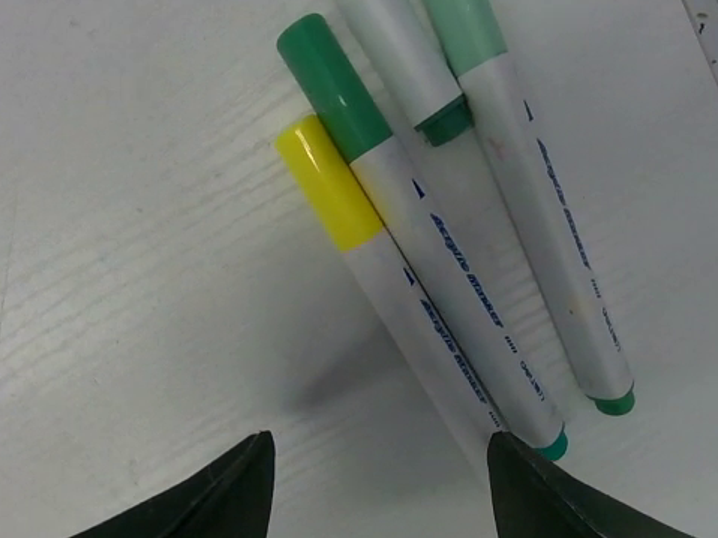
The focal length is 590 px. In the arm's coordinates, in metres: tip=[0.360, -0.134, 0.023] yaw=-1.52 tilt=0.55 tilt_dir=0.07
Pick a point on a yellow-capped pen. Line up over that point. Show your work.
Yellow-capped pen: pixel (329, 183)
Spot straight below the gripper: (381, 399)
Offset right in the image ≈ -0.011 m
Offset up in the image ≈ 0.058 m
Image right, in the arm's axes = (cos(yaw), sin(yaw)) = (cos(-1.52), sin(-1.52)) = (0.051, -0.999)
Image up, in the arm's axes = (-sin(yaw), cos(yaw)) = (0.999, 0.051)
Move = offset right × image right + offset up × image up = -0.011 × (0.051, -0.999) + 0.058 × (0.999, 0.051) = (0.057, 0.014) m
Target = tip + move = (0.360, -0.134) + (0.057, 0.014) = (0.417, -0.120) m
Length of the move = √(0.057² + 0.014²) = 0.059 m
Already lined up (within 0.02 m)? 0.059 ≥ 0.02, so no
